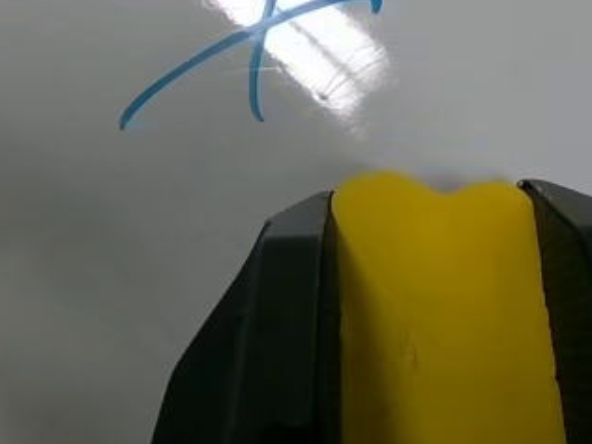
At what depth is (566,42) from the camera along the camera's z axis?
4.57 inches

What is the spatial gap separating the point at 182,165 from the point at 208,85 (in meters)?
0.01

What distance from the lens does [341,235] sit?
0.09 meters

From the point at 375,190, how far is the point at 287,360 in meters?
0.03

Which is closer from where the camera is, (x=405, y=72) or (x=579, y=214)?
(x=579, y=214)

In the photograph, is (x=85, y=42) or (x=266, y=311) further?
(x=85, y=42)

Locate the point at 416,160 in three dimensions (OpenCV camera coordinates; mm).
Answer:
(20, -10, 120)

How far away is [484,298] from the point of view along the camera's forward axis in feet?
0.29

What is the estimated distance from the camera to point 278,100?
0.12 metres

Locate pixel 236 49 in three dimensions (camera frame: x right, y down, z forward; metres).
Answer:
(-0.010, -0.030, 0.127)

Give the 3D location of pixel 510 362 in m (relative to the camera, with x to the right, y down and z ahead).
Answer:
(0.025, 0.016, 0.085)

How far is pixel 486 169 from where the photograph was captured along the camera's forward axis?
0.384 feet

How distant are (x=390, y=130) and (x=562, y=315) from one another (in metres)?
0.05

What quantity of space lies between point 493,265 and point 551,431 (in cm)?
2.0

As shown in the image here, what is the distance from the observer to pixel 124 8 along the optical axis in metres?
0.13

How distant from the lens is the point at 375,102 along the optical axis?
12.2 cm

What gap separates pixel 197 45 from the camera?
12.9 cm

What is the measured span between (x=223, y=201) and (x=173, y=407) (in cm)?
6.0

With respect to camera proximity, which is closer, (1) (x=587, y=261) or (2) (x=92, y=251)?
(1) (x=587, y=261)

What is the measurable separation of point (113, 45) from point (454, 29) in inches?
2.36

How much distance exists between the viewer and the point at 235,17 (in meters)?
0.13
